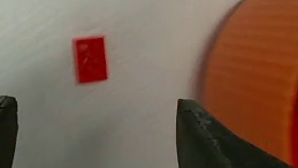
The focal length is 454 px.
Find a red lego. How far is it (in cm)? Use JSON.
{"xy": [91, 60], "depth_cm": 24.1}
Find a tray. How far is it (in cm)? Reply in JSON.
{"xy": [258, 64], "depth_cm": 19.9}
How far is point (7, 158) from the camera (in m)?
0.14
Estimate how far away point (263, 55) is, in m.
0.20
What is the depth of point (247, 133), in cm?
20.2
